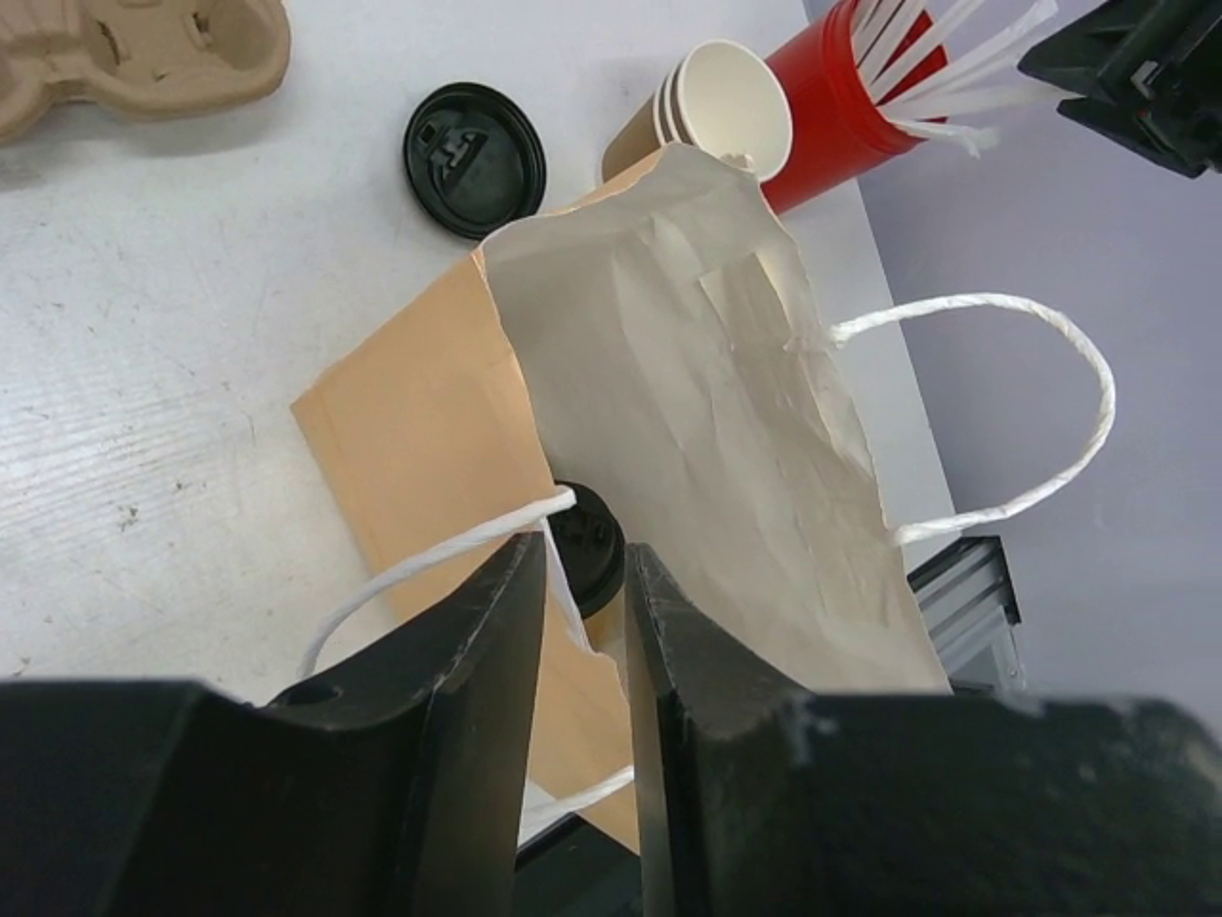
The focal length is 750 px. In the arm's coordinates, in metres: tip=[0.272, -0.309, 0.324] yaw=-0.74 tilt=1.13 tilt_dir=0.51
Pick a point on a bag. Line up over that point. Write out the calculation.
Bag: pixel (655, 306)
Spot straight below the gripper: (292, 568)
Gap right in the picture ≈ 0.103 m
Gap up in the picture ≈ 0.109 m
Picture right, in the arm's axes = (cos(yaw), sin(yaw)) = (cos(-0.74), sin(-0.74)) = (0.738, -0.674)
Picture up, in the arm's axes = (-sin(yaw), cos(yaw)) = (0.674, 0.738)
Move = gap right · picture right + gap up · picture up = 0.103 · (0.738, -0.674) + 0.109 · (0.674, 0.738) = (0.149, 0.011) m
Target = tip + move = (0.272, -0.309) + (0.149, 0.011) = (0.421, -0.298) m
Distance to move = √(0.149² + 0.011²) = 0.149 m
Lined up to begin with (within 0.02 m)? 0.149 ≥ 0.02, so no
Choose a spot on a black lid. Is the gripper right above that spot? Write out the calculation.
Black lid: pixel (472, 151)
Spot straight below the gripper: (292, 568)
Gap right in the picture ≈ 0.083 m
Gap up in the picture ≈ 0.257 m
Picture right, in the arm's axes = (cos(yaw), sin(yaw)) = (cos(-0.74), sin(-0.74)) = (0.738, -0.674)
Picture up, in the arm's axes = (-sin(yaw), cos(yaw)) = (0.674, 0.738)
Move = gap right · picture right + gap up · picture up = 0.083 · (0.738, -0.674) + 0.257 · (0.674, 0.738) = (0.234, 0.134) m
Target = tip + move = (0.272, -0.309) + (0.234, 0.134) = (0.506, -0.175) m
Distance to move = √(0.234² + 0.134²) = 0.270 m
Lined up (within 0.02 m)? 0.270 ≥ 0.02, so no
